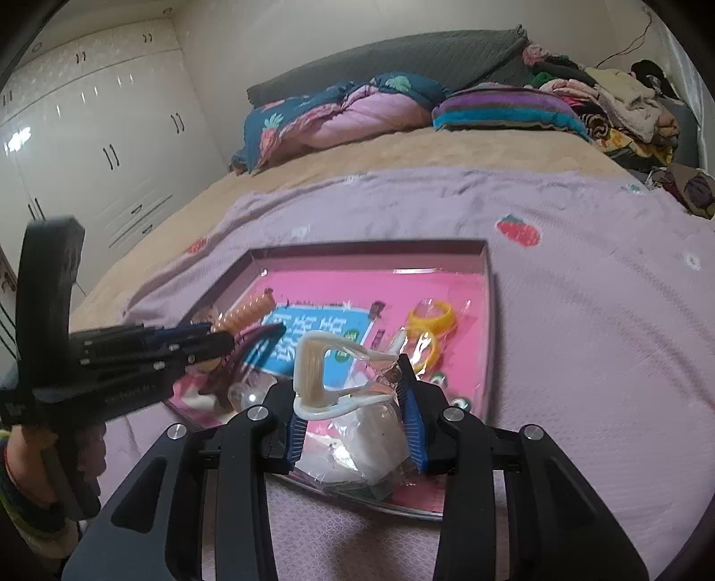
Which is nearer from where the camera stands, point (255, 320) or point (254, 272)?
point (255, 320)

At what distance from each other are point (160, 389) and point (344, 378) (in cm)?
13.4

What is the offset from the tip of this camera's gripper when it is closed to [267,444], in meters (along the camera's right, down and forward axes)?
(-0.027, 0.008, -0.060)

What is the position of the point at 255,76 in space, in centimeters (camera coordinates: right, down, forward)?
(-88.2, -193.1, 175.0)

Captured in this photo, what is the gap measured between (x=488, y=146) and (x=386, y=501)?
79.4cm

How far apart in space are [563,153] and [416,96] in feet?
2.264

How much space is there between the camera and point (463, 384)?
0.173 metres

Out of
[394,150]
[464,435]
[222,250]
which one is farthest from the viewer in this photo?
[394,150]

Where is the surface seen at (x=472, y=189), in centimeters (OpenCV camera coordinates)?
(18.8, -16.7, 39.0)

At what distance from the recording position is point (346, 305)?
268 millimetres

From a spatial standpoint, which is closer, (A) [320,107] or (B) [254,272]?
(B) [254,272]

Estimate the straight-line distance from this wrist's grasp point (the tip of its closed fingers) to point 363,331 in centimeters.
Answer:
10.6

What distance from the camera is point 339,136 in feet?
3.460

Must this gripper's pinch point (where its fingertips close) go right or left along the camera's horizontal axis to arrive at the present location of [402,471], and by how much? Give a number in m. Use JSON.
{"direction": "right", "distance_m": 0.026}

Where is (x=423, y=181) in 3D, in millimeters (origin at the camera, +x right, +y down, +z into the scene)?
(123, -202, 456)

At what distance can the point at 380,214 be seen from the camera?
1.288 ft

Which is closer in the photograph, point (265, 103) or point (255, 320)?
point (255, 320)

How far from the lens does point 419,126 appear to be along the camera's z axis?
3.378 ft

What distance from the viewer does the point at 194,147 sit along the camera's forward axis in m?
2.102

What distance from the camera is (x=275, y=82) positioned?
166.6 centimetres

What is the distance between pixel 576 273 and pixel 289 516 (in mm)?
310

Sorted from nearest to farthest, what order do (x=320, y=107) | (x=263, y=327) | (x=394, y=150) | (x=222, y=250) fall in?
(x=263, y=327), (x=222, y=250), (x=394, y=150), (x=320, y=107)

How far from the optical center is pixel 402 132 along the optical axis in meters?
1.026

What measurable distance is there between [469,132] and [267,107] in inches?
39.49

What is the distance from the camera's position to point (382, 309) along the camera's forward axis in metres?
0.253

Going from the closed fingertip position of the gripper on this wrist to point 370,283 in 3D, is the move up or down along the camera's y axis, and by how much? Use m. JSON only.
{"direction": "up", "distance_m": 0.048}

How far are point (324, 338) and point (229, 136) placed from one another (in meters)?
3.000
